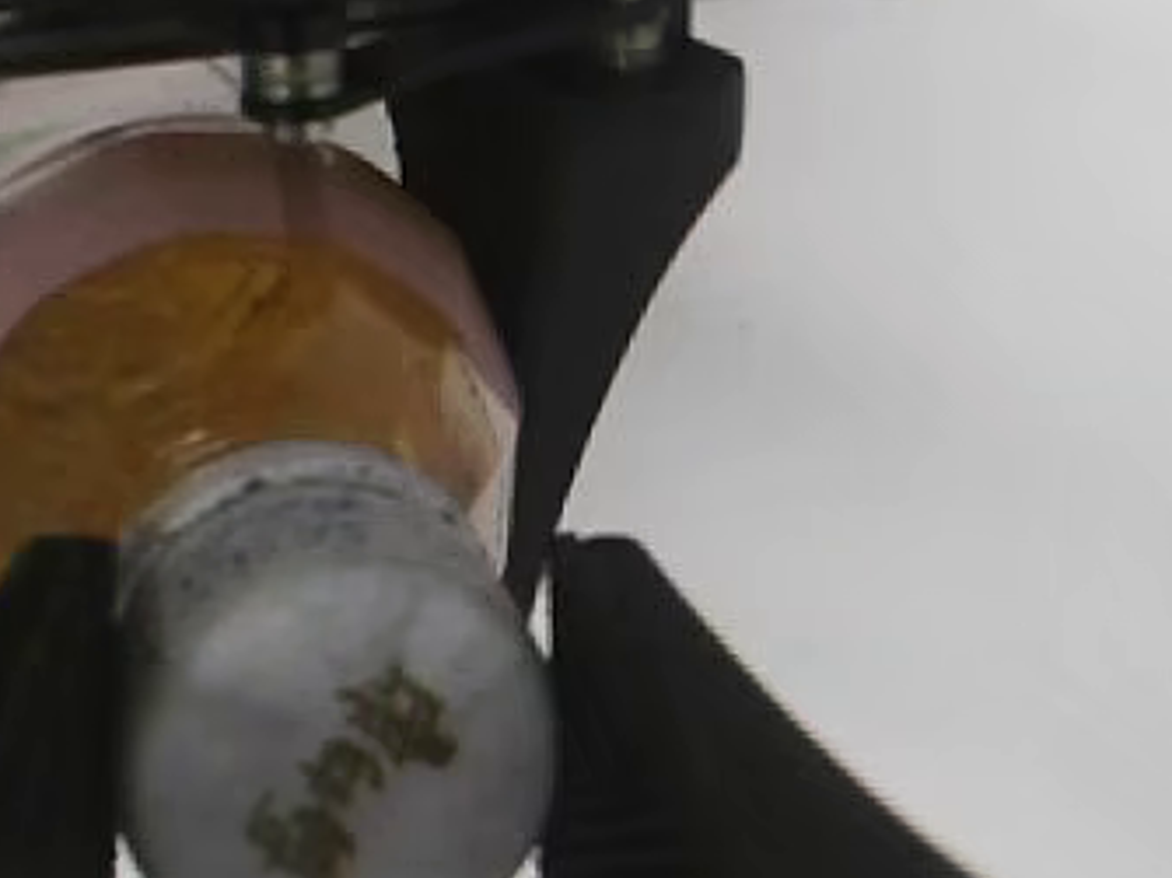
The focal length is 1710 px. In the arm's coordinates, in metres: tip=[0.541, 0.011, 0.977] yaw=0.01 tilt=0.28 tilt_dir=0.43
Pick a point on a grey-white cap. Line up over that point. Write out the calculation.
Grey-white cap: pixel (330, 750)
Where the gripper would land: (338, 678)
Offset right in the picture: about -0.005 m
Offset up in the picture: about 0.006 m (measured in the arm's xy plane; from this camera angle, the point appears below the landing spot)
Picture right, in the arm's axes = (cos(yaw), sin(yaw)) = (cos(0.01), sin(0.01)) = (1.000, 0.010)
Picture up, in the arm's axes = (-sin(yaw), cos(yaw)) = (-0.010, 1.000)
Move = offset right * picture right + offset up * picture up = -0.005 * (1.000, 0.010) + 0.006 * (-0.010, 1.000) = (-0.005, 0.006) m
Goal = tip + move = (0.541, 0.011) + (-0.005, 0.006) = (0.536, 0.017) m
Length of the move = sqrt((-0.005)^2 + 0.006^2) = 0.008 m
Already lined up (within 0.02 m)? 0.008 < 0.02, so yes
